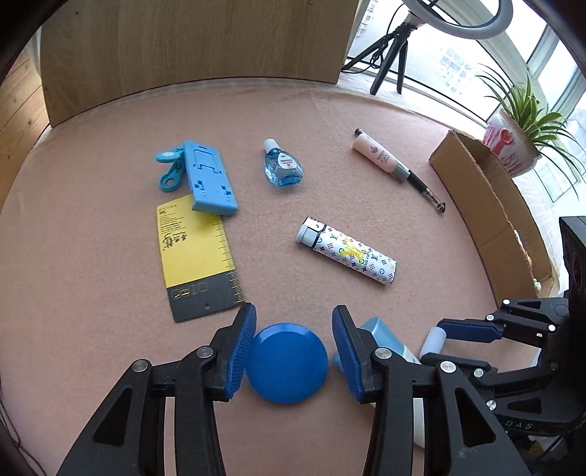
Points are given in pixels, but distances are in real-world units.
Operator: What distance is there between pixel [153, 228] and pixel [163, 245]?
Robot: About 2.0 centimeters.
Operator: I need to know if pixel [163, 245] is closer than 30 centimeters to the camera.
Robot: Yes
Operator: Guess how far pixel [144, 240] is from the lens.
Robot: The camera is 14.2 centimeters from pixel [144, 240].
Operator: Give me the range from the camera to pixel [296, 196].
Robot: Approximately 18.8 centimeters.
Operator: Which one is less deep in the scene, pixel [153, 228] or pixel [340, 154]?
Robot: Closer: pixel [153, 228]
Operator: Who's farther from the camera here, pixel [390, 219] or pixel [247, 249]?
Robot: Pixel [390, 219].
Operator: Could you work out the distance between pixel [247, 249] and pixel [390, 219]?
Robot: That's roughly 13.6 centimeters.
